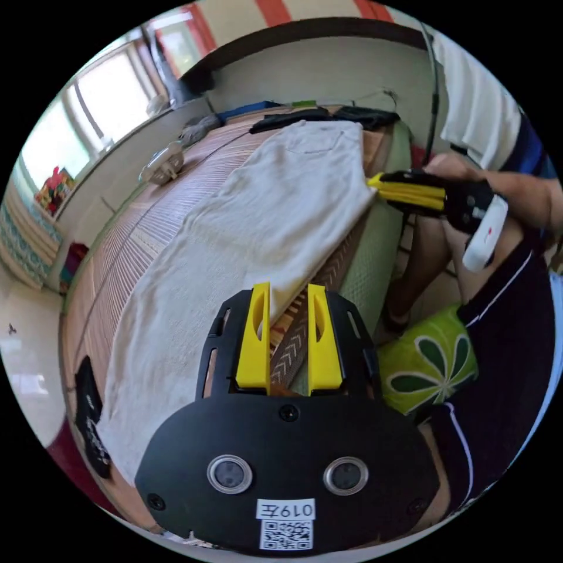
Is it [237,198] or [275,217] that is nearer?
[275,217]

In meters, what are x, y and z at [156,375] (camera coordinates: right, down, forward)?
(-0.221, 0.154, 0.209)

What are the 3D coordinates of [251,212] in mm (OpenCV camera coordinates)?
(-68, -155, 325)

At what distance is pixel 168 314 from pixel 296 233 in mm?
269

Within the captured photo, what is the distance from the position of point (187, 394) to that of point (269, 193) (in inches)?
16.28

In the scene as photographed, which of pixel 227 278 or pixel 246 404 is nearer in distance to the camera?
pixel 246 404

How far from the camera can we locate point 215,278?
0.270 metres

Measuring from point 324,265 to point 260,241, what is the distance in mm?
118

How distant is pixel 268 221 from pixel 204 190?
13.45 inches

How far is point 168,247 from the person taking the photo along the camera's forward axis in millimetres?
317

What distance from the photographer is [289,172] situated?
1.187 feet

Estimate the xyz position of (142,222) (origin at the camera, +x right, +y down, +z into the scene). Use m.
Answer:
(-0.606, -0.268, 0.519)

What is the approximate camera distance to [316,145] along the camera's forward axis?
15.41 inches

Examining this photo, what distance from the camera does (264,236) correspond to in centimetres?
28.4

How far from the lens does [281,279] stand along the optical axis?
23.5cm

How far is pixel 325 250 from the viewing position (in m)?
0.246

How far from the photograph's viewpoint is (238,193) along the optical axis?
371mm

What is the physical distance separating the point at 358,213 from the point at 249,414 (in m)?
0.304

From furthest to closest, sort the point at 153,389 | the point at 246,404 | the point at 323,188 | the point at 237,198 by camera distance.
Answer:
the point at 237,198 → the point at 323,188 → the point at 153,389 → the point at 246,404

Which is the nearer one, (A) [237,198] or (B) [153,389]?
(B) [153,389]

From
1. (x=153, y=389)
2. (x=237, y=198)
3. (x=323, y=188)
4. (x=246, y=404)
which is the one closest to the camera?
(x=246, y=404)

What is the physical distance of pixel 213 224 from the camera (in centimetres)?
30.6

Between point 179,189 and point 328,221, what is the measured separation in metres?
0.665
